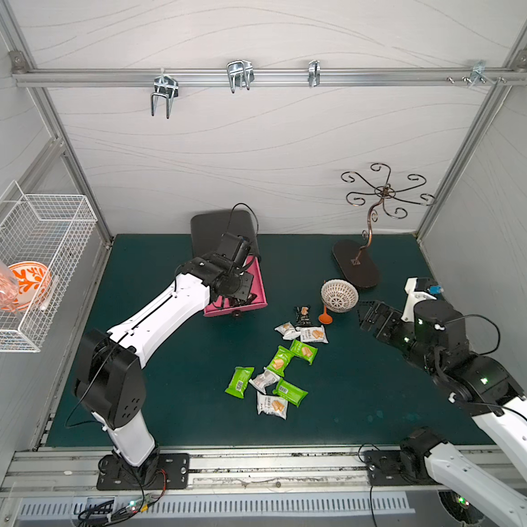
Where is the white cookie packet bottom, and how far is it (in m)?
(271, 405), 0.827 m
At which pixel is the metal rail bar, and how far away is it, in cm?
(510, 79), 80.8 cm
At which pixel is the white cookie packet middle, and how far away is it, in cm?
(267, 378), 87.6 cm
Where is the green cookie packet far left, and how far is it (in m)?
(237, 386), 0.856 m
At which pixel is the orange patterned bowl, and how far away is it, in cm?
(34, 279), 68.6 cm
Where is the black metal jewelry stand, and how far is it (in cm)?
(362, 273), 111.0 cm
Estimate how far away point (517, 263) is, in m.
0.830
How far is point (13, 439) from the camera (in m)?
0.779
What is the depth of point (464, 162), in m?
1.018
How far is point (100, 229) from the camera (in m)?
1.208
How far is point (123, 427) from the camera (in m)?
0.486
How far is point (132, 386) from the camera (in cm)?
45.9
